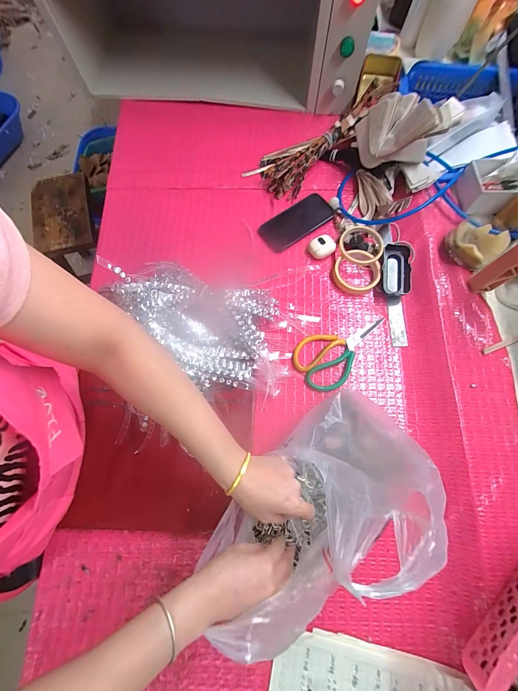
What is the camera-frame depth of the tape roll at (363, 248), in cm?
58.2
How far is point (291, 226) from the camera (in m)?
0.615
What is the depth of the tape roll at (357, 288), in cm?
57.2
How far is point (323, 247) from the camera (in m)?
0.577
